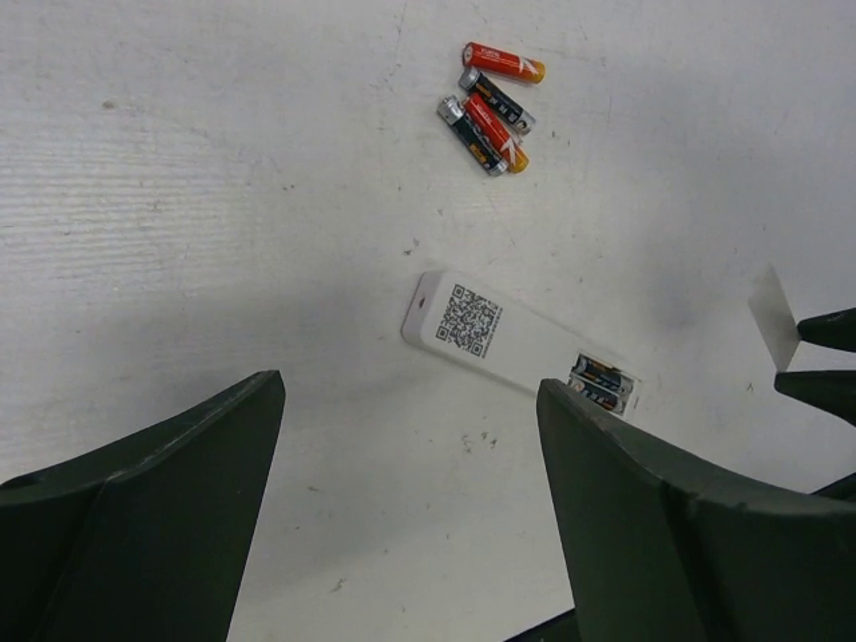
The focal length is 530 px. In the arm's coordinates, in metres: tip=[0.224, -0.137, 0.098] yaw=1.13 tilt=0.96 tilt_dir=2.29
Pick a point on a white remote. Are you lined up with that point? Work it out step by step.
White remote: at (462, 321)
Spot straight below the gripper: (316, 360)
Error right in the image ≈ 0.059 m
Error up in the image ≈ 0.017 m
Image right, in the arm's axes = (cos(yaw), sin(yaw)) = (cos(1.13), sin(1.13)) = (0.427, 0.904)
Image up, in the arm's axes = (-sin(yaw), cos(yaw)) = (-0.904, 0.427)
Move = error right × image right + error up × image up = 0.059 × (0.427, 0.904) + 0.017 × (-0.904, 0.427) = (0.010, 0.061) m
New position = tip + move = (0.224, -0.137) + (0.010, 0.061) = (0.234, -0.076) m
Length of the move = √(0.010² + 0.061²) = 0.062 m
Lined up (within 0.02 m)? 0.062 ≥ 0.02, so no
